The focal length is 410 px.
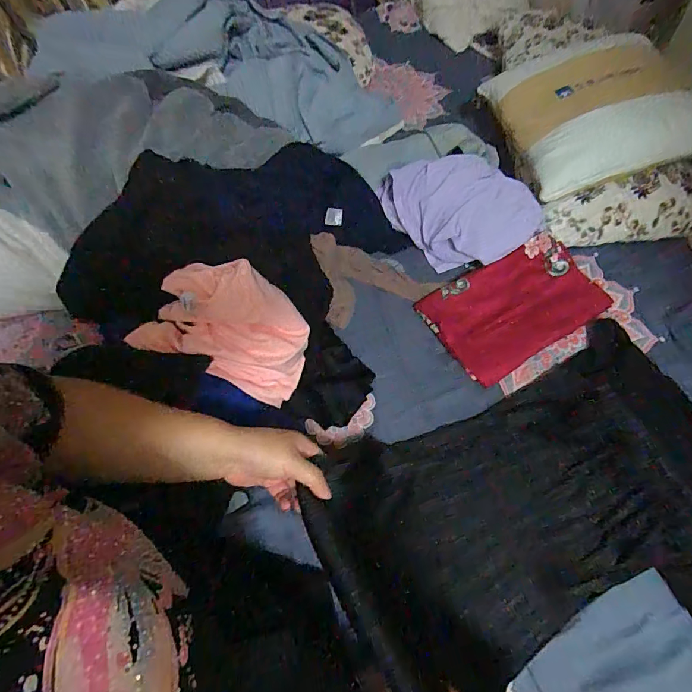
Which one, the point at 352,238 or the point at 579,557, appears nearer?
the point at 579,557

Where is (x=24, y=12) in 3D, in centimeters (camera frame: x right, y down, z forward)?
(-77.7, -81.4, 97.6)

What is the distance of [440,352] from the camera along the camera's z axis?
66.6 cm

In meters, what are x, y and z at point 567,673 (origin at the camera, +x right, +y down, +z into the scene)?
(0.256, 0.374, 0.481)

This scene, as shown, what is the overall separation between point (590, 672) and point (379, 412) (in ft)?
1.275

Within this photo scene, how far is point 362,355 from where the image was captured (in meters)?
0.676

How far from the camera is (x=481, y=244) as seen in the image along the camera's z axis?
0.685 meters

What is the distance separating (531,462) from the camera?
53.3 centimetres

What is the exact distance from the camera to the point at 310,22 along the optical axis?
102.1 cm

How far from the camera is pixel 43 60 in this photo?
3.496ft

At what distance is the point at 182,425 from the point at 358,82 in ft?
3.268

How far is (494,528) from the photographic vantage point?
20.47 inches

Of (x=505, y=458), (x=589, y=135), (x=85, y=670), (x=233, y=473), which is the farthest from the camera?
(x=589, y=135)

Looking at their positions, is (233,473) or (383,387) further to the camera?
(383,387)

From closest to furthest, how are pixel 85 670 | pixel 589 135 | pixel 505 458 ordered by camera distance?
1. pixel 85 670
2. pixel 505 458
3. pixel 589 135

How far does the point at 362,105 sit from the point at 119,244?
0.708 metres

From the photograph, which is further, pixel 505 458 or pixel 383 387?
pixel 383 387

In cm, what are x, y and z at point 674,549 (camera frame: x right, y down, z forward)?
(39.9, 24.4, 48.7)

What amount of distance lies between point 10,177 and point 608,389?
98.9 centimetres

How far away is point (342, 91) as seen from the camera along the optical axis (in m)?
0.979

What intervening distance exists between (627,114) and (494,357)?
0.467m

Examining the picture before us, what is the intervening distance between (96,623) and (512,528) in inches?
17.97

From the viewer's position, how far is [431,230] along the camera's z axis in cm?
70.9
